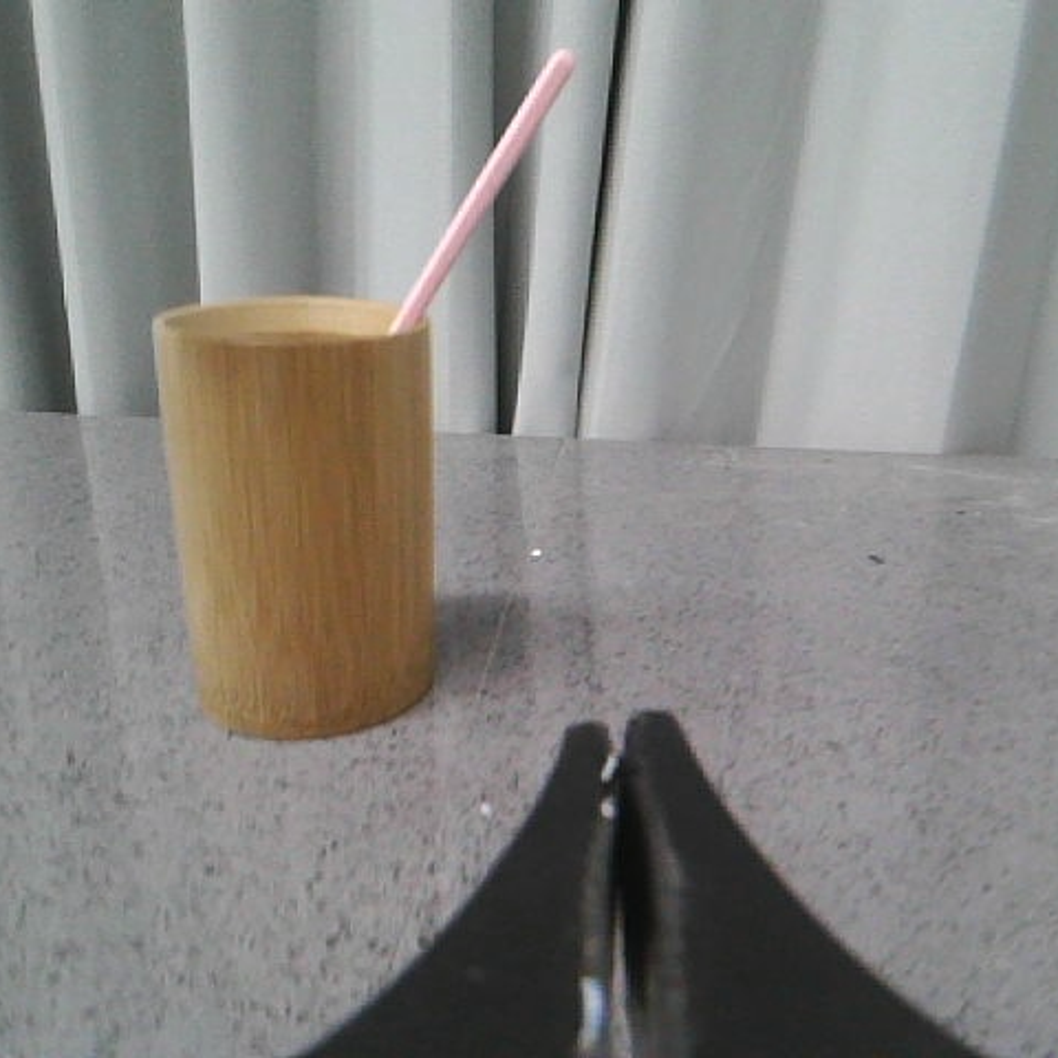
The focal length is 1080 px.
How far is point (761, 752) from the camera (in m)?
0.36
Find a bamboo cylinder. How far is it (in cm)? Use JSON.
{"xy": [296, 406], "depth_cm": 31.2}
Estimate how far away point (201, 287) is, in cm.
67.9
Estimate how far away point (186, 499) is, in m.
0.33
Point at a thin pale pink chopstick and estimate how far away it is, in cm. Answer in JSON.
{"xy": [560, 67], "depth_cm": 33.4}
